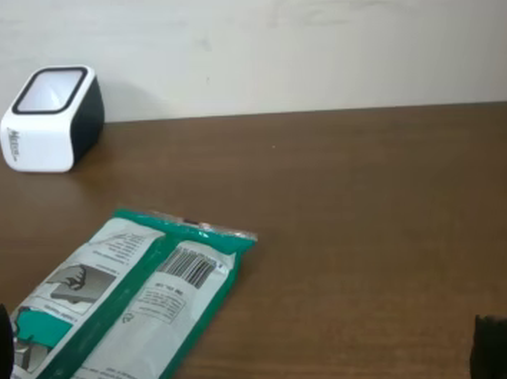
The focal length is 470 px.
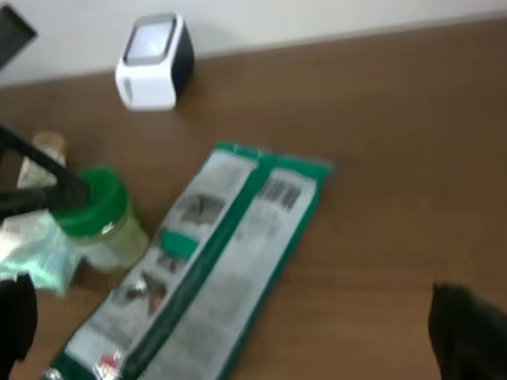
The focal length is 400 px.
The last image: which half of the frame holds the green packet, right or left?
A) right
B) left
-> B) left
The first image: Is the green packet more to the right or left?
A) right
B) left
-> B) left
